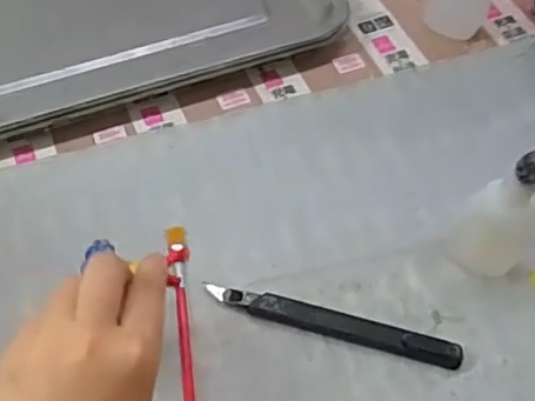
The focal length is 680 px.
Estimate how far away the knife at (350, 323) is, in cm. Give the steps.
Edges: (206, 290), (463, 359)
Physical size across the line of sight ≈ 15.7 cm
Size in the image = √((463 − 206)² + (359 − 290)²) = 266 px
Distance from the camera = focal length × physical size ÷ size in the image = 680 × 15.7 ÷ 266 = 40.1 cm
